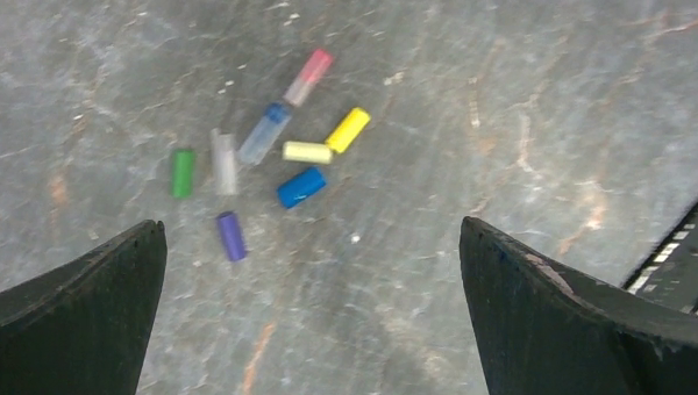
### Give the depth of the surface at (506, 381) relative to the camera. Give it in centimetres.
Close to 11.7 centimetres.

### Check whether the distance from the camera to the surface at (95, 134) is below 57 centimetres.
Yes

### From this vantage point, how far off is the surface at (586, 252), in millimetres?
Looks like 353 millimetres.

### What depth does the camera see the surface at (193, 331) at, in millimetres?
Looks like 339 millimetres.

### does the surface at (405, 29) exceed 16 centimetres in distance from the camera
Yes

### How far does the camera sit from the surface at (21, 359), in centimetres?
The camera is 7.4 centimetres from the surface at (21, 359).

